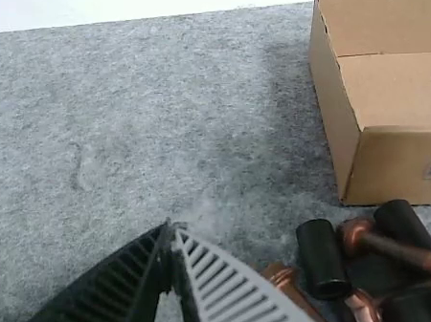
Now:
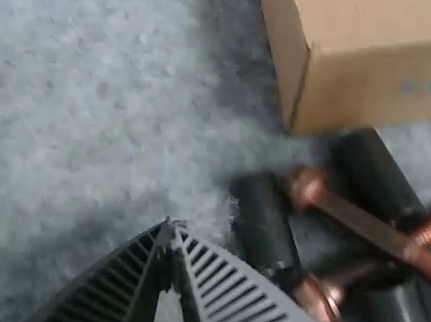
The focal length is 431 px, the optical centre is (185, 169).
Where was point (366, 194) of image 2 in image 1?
[404, 243]
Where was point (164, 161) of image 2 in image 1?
[245, 213]
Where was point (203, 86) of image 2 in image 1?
[278, 169]
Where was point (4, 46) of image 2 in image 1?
[133, 132]
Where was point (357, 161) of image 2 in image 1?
[397, 220]
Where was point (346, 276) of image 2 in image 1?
[389, 297]
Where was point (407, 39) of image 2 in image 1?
[428, 129]
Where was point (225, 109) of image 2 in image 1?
[294, 185]
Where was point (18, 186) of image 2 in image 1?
[134, 220]
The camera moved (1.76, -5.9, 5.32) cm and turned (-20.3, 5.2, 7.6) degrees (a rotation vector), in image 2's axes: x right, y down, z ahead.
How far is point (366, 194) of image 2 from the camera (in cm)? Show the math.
In image 1: (404, 243)
Lens distortion: small
Without the rotation = (404, 243) rotated by (20.3, -5.2, -7.6) degrees = (357, 63)
Shift in y = 63 - 194 = -131 px
Pixels from centre = 63 - 169 = -106 px
Depth = (focal length * move down - pixels from centre * move ahead) / shift = (431 * (-5.9) - (-106) * 5.32) / (-131) = (-2542.9 - (-563.92)) / (-131) = -1978.98 / (-131) = 15.1 cm
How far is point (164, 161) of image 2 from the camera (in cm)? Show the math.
In image 1: (245, 213)
Lens distortion: small
Without the rotation = (245, 213) rotated by (20.3, -5.2, -7.6) degrees = (201, 52)
Shift in y = 52 - 161 = -109 px
Pixels from centre = 52 - 169 = -117 px
Depth = (focal length * move down - pixels from centre * move ahead) / shift = (431 * (-5.9) - (-117) * 5.32) / (-109) = (-2542.9 - (-622.44)) / (-109) = -1920.46 / (-109) = 17.6 cm
